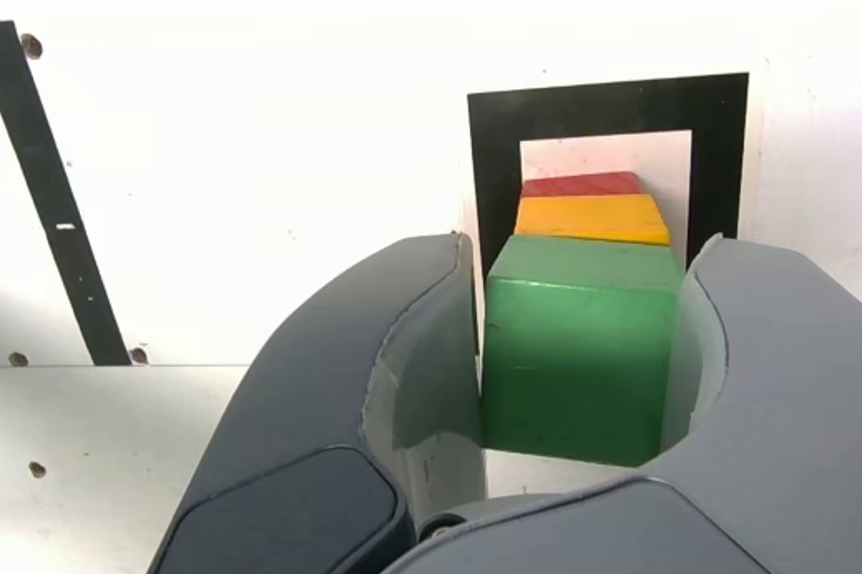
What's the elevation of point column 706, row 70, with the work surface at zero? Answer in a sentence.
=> Measured up from the work surface, point column 706, row 70 is at 0.0 cm.
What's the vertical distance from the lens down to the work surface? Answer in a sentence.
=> The camera is 24.3 cm above the work surface.
